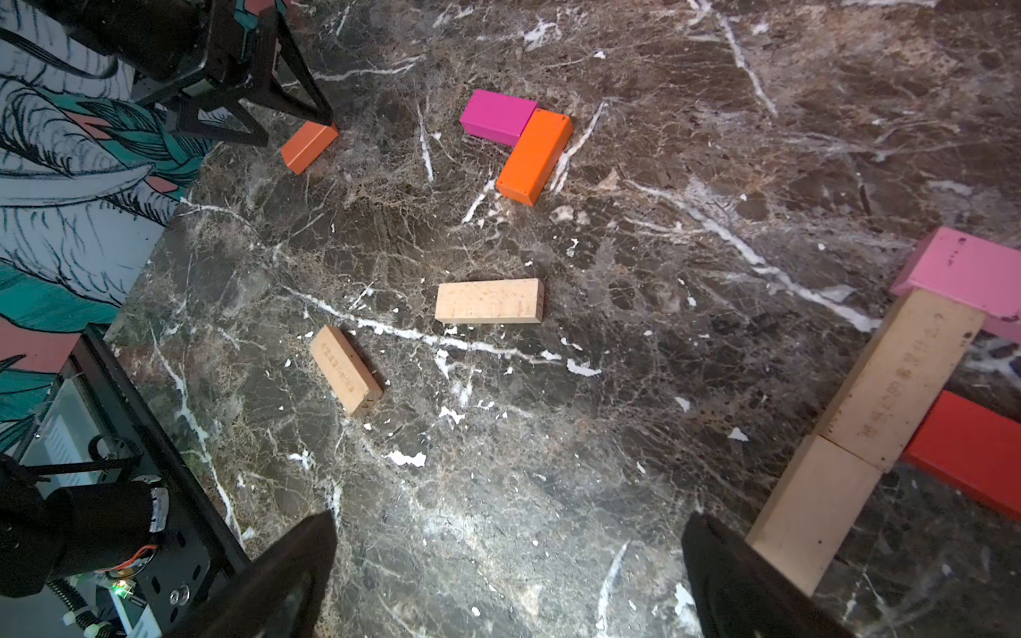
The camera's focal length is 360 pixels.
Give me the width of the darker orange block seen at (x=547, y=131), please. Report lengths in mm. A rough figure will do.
32
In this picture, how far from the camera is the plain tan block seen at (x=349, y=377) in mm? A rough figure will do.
270
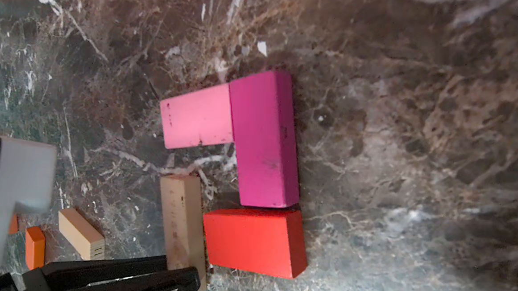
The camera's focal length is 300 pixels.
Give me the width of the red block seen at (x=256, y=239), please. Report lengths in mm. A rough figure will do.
32
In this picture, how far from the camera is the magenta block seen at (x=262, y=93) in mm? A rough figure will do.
141
